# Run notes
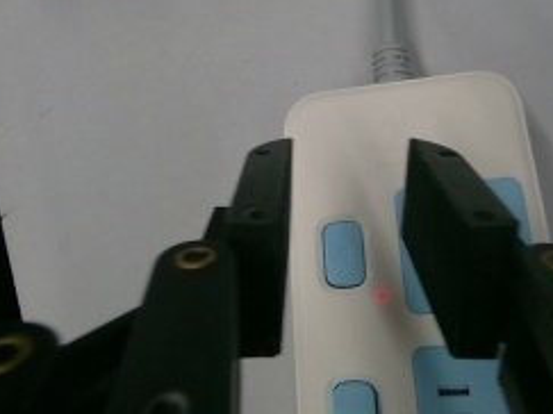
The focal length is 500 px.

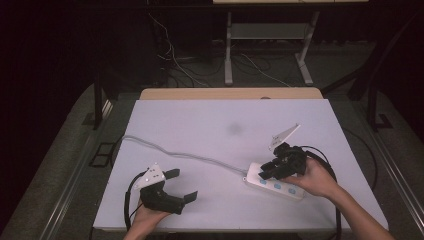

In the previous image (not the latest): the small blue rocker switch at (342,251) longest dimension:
1.8 cm
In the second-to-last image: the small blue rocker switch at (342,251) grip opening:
1.0 cm
